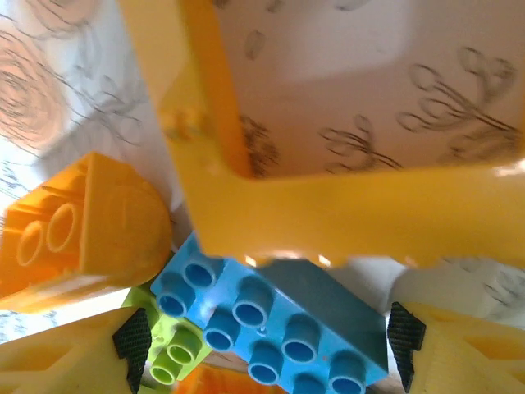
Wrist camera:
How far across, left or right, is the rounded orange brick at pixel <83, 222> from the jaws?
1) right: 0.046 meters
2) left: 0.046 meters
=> 2
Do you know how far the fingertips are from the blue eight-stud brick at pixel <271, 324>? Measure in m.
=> 0.005 meters
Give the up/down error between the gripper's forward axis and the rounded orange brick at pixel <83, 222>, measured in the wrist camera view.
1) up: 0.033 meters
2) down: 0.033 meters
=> 1
